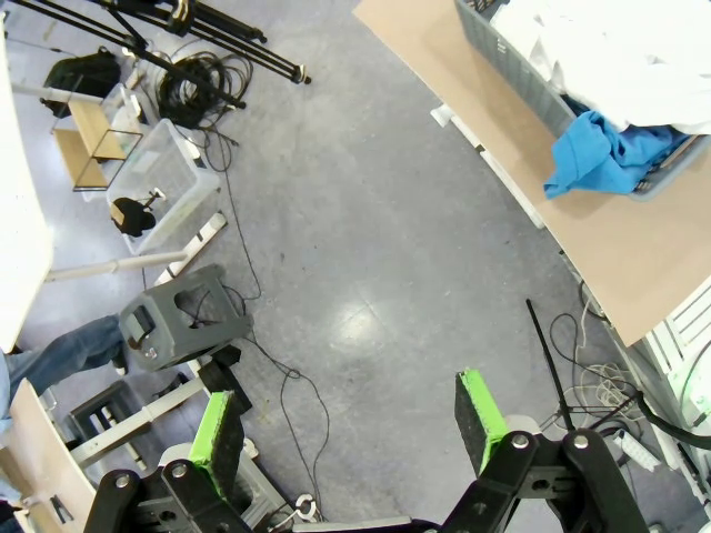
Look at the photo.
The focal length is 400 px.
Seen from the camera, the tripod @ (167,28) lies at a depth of 82.1 cm.
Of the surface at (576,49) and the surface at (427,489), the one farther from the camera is the surface at (427,489).
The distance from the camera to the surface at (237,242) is 161.3 cm.
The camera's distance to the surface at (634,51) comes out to 27.4 cm.
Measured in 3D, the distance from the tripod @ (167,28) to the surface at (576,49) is 95.5 cm.
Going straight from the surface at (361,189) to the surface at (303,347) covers 65.9 cm.
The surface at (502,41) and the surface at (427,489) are 164.9 cm apart.
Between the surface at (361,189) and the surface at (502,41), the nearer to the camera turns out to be the surface at (502,41).
